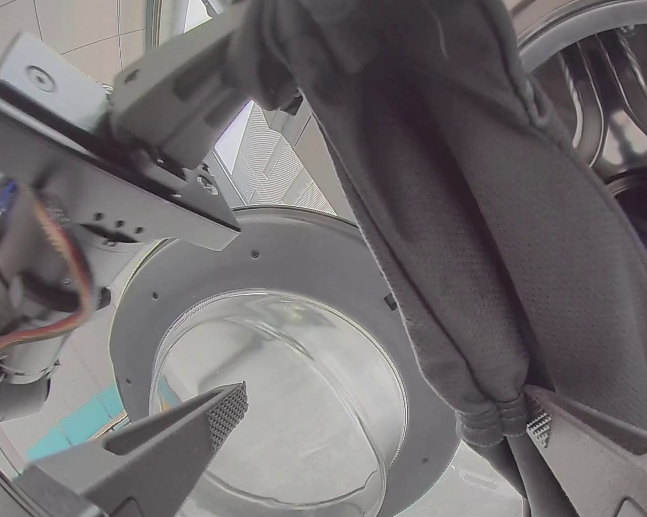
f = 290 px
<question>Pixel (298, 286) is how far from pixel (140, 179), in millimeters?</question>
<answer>They're about 210 mm apart.</answer>
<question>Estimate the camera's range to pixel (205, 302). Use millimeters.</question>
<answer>Estimated at 294 mm.</answer>
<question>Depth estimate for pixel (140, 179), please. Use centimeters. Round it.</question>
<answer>Roughly 8 cm.</answer>
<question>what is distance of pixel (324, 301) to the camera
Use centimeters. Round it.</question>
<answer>About 28 cm.</answer>
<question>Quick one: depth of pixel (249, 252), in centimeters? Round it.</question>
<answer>The camera is 28 cm from pixel (249, 252).</answer>
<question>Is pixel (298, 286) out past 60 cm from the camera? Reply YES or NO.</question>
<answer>NO</answer>
